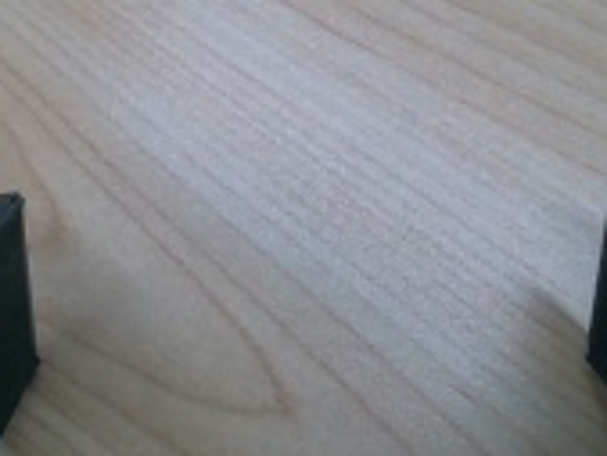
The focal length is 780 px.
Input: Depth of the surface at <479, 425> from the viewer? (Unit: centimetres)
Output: 10.3 centimetres
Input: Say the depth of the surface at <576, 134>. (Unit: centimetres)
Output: 12.4 centimetres
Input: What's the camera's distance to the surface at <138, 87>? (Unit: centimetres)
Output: 12.3 centimetres
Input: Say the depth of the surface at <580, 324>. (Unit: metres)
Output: 0.110 metres
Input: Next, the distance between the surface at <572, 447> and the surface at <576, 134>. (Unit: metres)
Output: 0.048 metres
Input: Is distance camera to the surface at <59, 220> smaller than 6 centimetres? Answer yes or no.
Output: no
